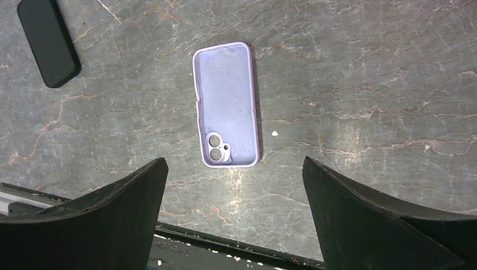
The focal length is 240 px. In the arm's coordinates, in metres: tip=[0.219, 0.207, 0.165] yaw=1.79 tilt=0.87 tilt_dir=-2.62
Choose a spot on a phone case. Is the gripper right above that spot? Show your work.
Phone case: at (223, 61)
Going straight down, the gripper lands at: (277, 141)
Error right in the picture ≈ -0.068 m
Error up in the picture ≈ 0.100 m
Picture right, in the arm's axes = (cos(yaw), sin(yaw)) = (cos(1.79), sin(1.79)) = (-0.217, 0.976)
Picture up, in the arm's axes = (-sin(yaw), cos(yaw)) = (-0.976, -0.217)
Move = error right * picture right + error up * picture up = -0.068 * (-0.217, 0.976) + 0.100 * (-0.976, -0.217) = (-0.083, -0.088) m
Target = tip + move = (0.219, 0.207) + (-0.083, -0.088) = (0.136, 0.119) m
Length of the move = sqrt((-0.083)^2 + (-0.088)^2) = 0.121 m
Lined up (within 0.02 m)? 0.121 >= 0.02, so no
